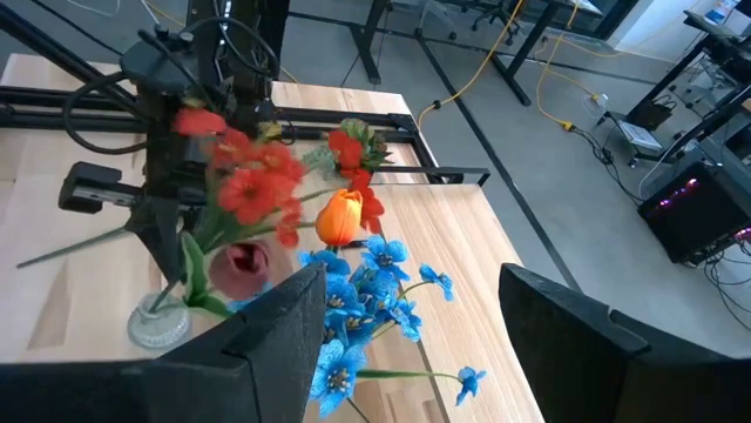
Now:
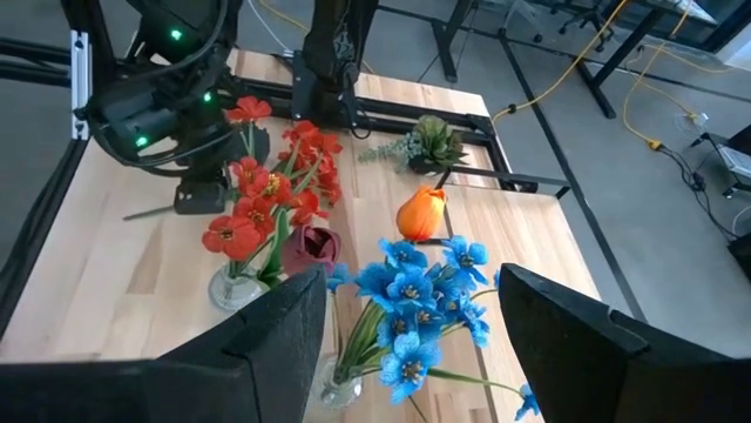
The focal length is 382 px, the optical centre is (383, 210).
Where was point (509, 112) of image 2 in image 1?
[435, 107]
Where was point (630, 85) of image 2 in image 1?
[539, 73]
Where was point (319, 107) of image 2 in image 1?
[235, 121]
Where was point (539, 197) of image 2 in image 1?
[463, 187]
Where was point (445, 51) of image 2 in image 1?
[366, 53]
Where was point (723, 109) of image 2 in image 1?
[619, 89]
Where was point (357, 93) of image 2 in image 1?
[275, 103]
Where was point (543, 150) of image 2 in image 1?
[470, 142]
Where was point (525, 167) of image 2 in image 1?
[452, 159]
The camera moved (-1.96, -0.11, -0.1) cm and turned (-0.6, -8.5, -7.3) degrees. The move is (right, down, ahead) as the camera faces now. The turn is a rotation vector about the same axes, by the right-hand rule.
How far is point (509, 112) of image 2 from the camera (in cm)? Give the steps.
In image 1: (435, 107)
Lens distortion: small
Corrected for the turn = (435, 107) rotated by (0.6, 8.5, 7.3) degrees = (508, 110)
Shift in y = 110 - 112 = -2 px, too small to triangulate
Depth ≈ 258.1 cm
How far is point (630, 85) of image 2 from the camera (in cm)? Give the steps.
In image 1: (539, 73)
Lens distortion: small
Corrected for the turn = (539, 73) rotated by (0.6, 8.5, 7.3) degrees = (629, 84)
Shift in x = 629 - 630 = -1 px, too small to triangulate
Depth ≈ 343.0 cm
